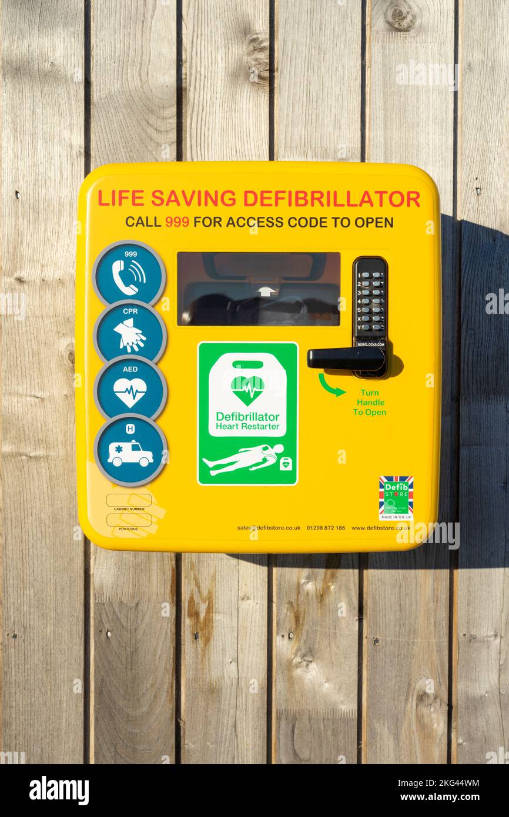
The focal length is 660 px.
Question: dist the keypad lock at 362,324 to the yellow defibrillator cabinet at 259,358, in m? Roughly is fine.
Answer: Going straight from the keypad lock at 362,324 to the yellow defibrillator cabinet at 259,358 covers 0.13 m.

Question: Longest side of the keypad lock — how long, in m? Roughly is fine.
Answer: Measured along its longest side, the keypad lock is about 0.13 m.

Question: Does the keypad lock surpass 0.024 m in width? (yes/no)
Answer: yes

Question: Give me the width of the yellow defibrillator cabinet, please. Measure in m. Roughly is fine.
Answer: The width of the yellow defibrillator cabinet is 0.43 m.

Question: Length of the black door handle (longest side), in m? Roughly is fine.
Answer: End to end, the black door handle spans about 0.09 m.

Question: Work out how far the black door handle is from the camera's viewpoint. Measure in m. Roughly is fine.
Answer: Relative to the camera, the black door handle sits at a depth of 0.75 m.

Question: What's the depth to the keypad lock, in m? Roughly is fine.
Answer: Looking through the camera, the keypad lock is about 0.77 m away.

